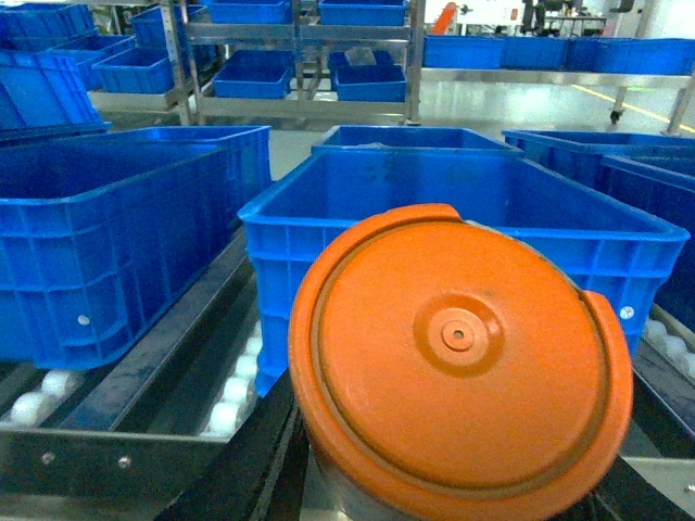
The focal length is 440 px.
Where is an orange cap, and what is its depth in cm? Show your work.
Location: (462, 380)
Opposite edges: (303, 283), (608, 466)
Span in pixels = sqrt((608 - 303)^2 + (466 - 283)^2) = 356 px
Real span: about 4.9 cm
Depth = focal length * real span / span in pixels = 440 * 4.9 / 356 = 6.1 cm
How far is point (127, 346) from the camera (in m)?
0.42
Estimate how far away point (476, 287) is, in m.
0.07
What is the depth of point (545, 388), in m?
0.06
